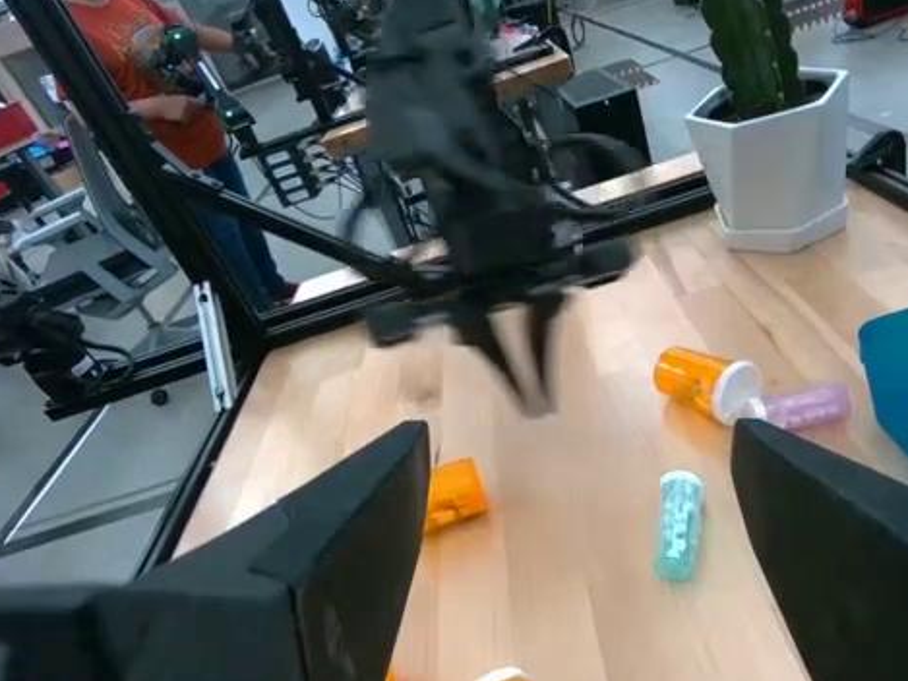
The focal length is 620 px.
| the white cap at (736, 389) horizontal offset from tool tip | right by 13 cm |
| approach-axis distance from the gripper tips to the white cap at (736, 389) | 30 cm |
